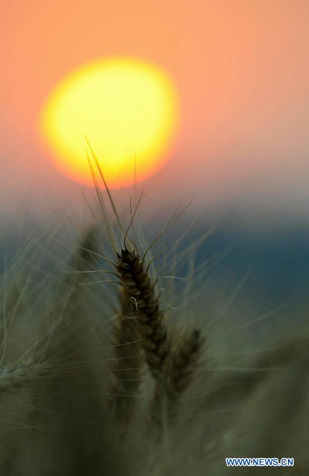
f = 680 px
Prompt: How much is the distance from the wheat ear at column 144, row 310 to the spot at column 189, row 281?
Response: 8.1 cm.

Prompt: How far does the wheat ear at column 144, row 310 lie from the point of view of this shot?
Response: 41.0 cm.

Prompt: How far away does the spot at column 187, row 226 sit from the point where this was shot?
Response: 47.4 cm.

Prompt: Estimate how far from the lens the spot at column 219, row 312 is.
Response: 46.2 cm.

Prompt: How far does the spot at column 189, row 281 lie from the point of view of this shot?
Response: 48.4 cm.

